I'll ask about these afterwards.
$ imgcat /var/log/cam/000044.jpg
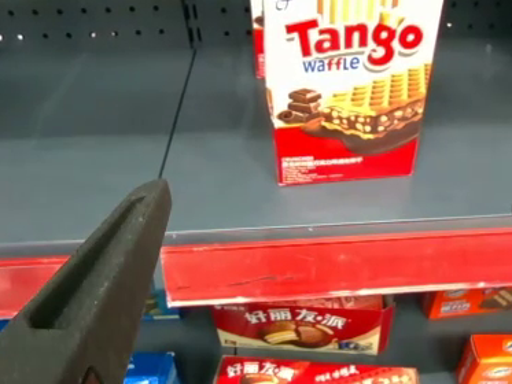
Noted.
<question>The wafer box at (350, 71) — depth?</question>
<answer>10.2 inches</answer>
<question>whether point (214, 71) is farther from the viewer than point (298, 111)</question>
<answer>yes</answer>
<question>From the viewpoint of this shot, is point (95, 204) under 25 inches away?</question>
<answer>yes</answer>
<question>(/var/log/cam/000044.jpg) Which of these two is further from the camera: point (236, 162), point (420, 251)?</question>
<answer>point (236, 162)</answer>
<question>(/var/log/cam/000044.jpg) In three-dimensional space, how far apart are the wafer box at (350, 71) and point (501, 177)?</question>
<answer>5.4 inches</answer>
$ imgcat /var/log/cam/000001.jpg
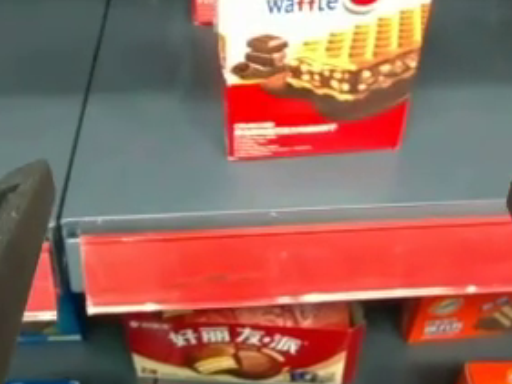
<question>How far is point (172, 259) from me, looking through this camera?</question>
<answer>11.3 inches</answer>
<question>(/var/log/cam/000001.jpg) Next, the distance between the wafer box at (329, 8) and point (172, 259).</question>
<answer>5.5 inches</answer>
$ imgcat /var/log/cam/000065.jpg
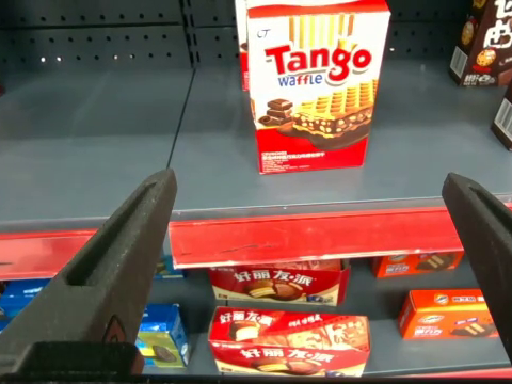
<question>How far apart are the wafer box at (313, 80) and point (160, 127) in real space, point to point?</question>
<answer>7.4 inches</answer>
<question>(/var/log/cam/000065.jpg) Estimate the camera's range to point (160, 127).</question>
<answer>14.9 inches</answer>
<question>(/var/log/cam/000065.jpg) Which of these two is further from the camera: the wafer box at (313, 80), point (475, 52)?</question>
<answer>point (475, 52)</answer>
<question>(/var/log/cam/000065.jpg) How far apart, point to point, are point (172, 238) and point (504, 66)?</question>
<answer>16.4 inches</answer>
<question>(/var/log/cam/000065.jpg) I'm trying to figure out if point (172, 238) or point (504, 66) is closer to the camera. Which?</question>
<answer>point (172, 238)</answer>
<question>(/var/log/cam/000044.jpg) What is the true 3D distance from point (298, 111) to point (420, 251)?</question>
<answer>4.6 inches</answer>
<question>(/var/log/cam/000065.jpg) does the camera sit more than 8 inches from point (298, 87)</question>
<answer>yes</answer>
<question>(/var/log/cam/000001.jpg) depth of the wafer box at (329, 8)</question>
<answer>10.7 inches</answer>
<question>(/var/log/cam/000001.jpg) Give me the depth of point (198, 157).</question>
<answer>12.8 inches</answer>
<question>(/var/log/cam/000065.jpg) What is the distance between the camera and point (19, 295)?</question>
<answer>22.1 inches</answer>
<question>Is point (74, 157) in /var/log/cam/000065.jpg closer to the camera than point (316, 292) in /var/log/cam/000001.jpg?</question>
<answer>no</answer>
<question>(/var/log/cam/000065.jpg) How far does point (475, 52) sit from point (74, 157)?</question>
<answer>17.6 inches</answer>
